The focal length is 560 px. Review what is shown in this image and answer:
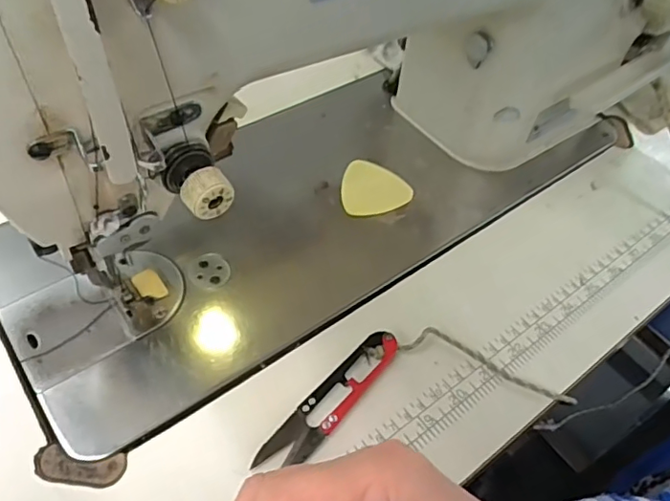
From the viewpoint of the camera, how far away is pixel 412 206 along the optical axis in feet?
1.355

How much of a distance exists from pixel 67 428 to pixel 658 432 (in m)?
1.469

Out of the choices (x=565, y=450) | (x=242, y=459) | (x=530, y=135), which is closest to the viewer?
(x=242, y=459)

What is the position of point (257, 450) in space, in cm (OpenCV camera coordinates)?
(-4.0, 10.4, 29.1)

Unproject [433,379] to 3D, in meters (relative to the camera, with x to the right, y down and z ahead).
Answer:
(0.057, 0.075, 0.327)

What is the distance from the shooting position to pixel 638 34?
442 millimetres

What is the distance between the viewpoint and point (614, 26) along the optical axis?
41.1 cm

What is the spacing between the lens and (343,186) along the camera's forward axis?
416 millimetres

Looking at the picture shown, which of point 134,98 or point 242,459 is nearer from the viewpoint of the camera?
point 134,98

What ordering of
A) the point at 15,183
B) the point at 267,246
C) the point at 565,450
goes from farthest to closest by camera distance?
1. the point at 565,450
2. the point at 267,246
3. the point at 15,183

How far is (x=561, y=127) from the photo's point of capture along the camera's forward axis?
1.499ft

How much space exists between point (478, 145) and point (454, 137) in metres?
0.022

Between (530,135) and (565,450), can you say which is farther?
(565,450)

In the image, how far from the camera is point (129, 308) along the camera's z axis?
13.20 inches

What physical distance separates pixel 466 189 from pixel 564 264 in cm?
9.1

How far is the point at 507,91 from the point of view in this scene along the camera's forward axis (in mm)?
397

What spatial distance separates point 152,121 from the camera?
22.6cm

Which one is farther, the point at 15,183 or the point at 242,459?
the point at 242,459

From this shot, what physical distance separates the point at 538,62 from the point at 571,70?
0.041 m

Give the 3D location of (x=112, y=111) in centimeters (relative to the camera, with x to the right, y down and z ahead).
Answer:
(-6.8, -4.3, 17.2)

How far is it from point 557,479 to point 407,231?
29.89 inches

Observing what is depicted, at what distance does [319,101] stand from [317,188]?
0.105m

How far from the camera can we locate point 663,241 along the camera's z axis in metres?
0.416
